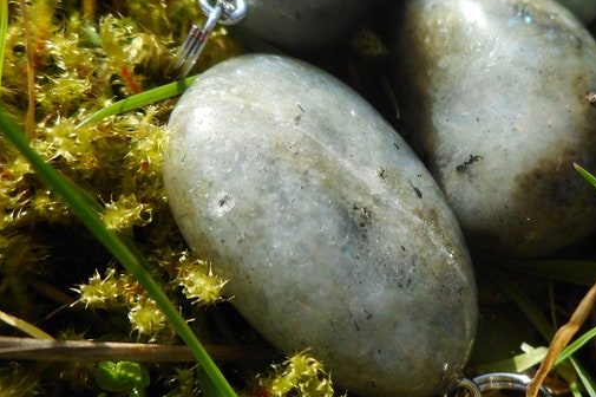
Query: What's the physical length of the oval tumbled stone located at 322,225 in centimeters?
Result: The actual length of the oval tumbled stone located at 322,225 is close to 2.8 cm.
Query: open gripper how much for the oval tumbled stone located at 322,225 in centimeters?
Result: For the oval tumbled stone located at 322,225, the width is 1.7 cm.
